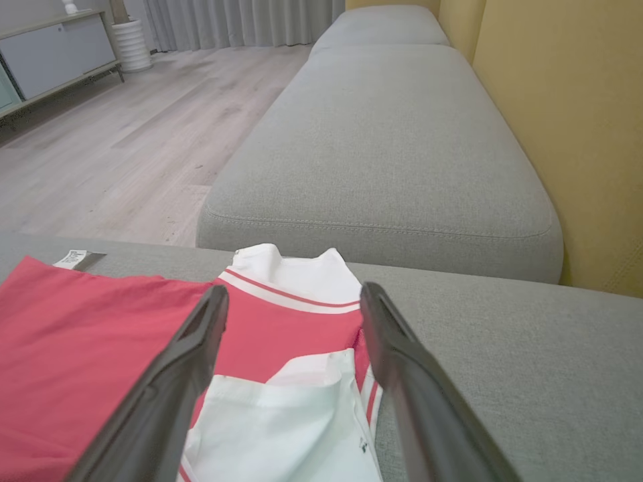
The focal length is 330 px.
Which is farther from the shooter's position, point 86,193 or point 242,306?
point 86,193

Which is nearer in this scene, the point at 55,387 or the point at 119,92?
the point at 55,387

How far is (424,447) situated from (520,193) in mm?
531

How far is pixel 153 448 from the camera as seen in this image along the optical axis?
0.181 feet

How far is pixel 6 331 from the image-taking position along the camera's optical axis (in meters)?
0.278

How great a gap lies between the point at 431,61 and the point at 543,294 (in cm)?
91.4

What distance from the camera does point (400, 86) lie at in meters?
0.859

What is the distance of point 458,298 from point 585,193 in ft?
0.989

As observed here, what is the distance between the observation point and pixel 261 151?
620 millimetres

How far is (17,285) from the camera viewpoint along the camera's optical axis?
0.312 metres

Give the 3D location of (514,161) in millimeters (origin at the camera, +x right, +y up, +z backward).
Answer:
(312, 128, -576)

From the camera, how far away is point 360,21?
1.708 metres

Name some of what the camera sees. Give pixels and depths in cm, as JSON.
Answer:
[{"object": "folded sleeve", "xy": [281, 428], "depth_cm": 19.6}, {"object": "yellow wall", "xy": [609, 133], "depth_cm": 45.2}]

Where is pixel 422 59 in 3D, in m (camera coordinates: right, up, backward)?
(0.298, 0.540, -1.054)

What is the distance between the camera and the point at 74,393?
0.229 m

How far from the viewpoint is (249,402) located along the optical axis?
20.5 centimetres

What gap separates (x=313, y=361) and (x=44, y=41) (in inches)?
105.15

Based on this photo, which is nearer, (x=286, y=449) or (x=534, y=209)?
(x=286, y=449)
